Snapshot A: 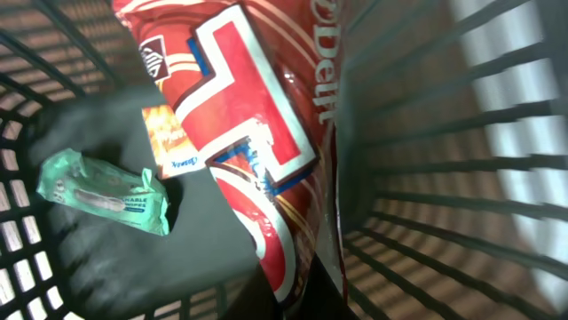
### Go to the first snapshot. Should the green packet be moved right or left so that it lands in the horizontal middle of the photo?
right

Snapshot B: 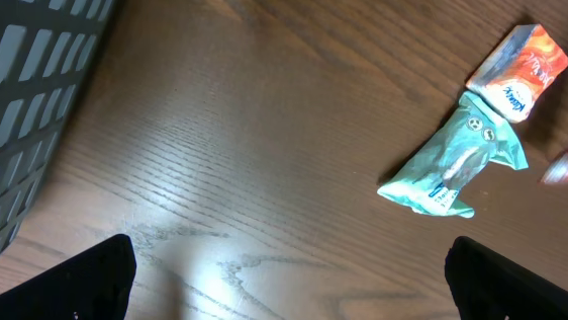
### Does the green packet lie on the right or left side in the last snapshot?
right

